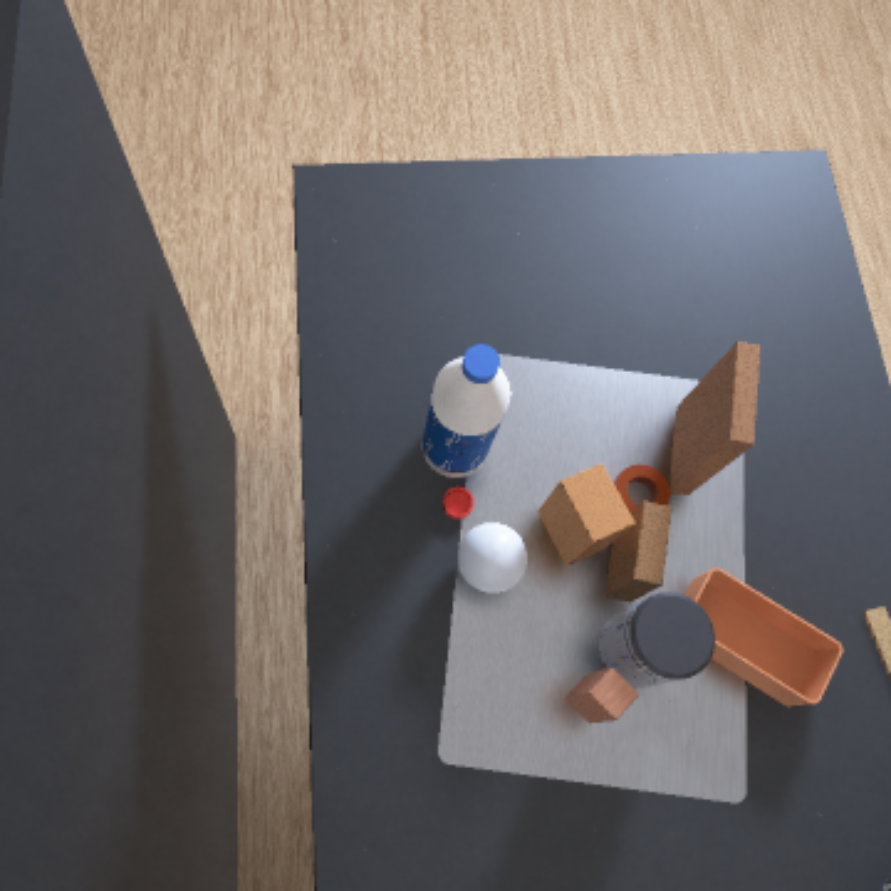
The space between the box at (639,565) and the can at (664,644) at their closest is 8 mm.
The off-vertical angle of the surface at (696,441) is 0 deg.
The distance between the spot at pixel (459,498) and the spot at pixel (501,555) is 101 mm.
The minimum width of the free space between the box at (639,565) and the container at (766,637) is 41 mm.
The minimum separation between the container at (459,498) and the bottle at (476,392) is 14 mm.
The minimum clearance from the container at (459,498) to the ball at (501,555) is 23 mm.
